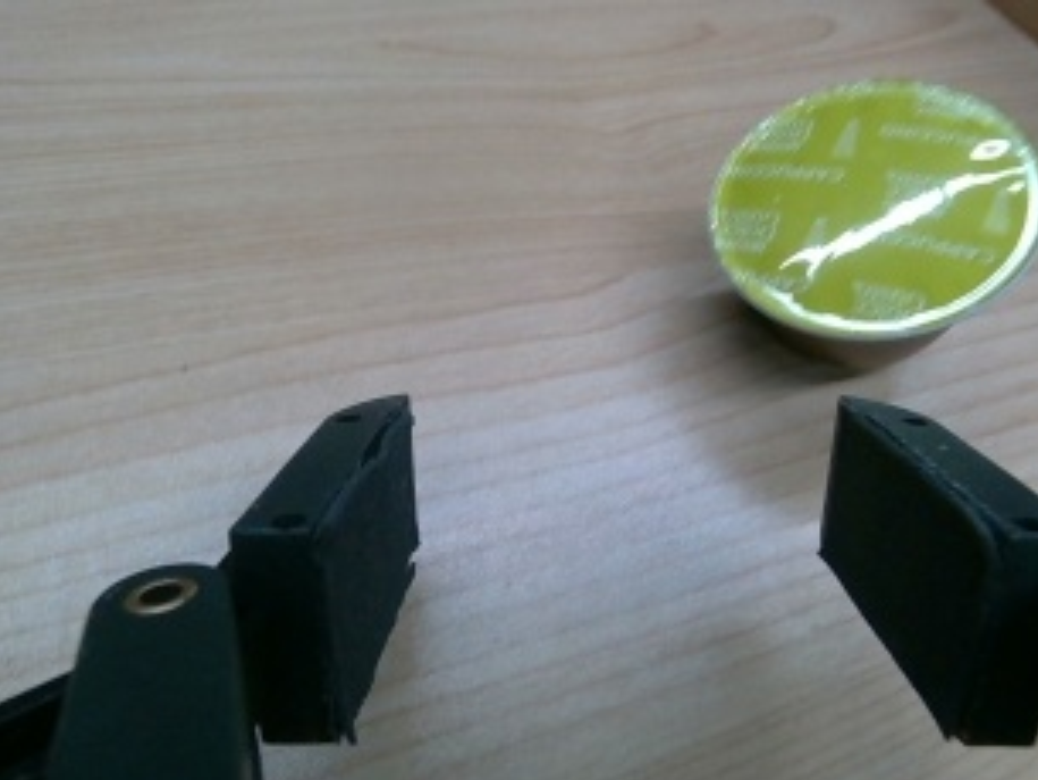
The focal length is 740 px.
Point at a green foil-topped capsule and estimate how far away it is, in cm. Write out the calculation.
Pixel: (876, 206)
Edges: (734, 282), (1023, 137)
Apparent span = √((1023 − 734)² + (282 − 137)²) = 323 px
Actual span ≈ 5.2 cm
Depth = focal length × actual span ÷ apparent span = 740 × 5.2 ÷ 323 = 11.9 cm
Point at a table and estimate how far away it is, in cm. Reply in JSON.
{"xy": [171, 206], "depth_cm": 15.5}
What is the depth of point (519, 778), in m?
0.101
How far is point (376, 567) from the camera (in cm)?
7.9
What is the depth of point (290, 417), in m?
0.130
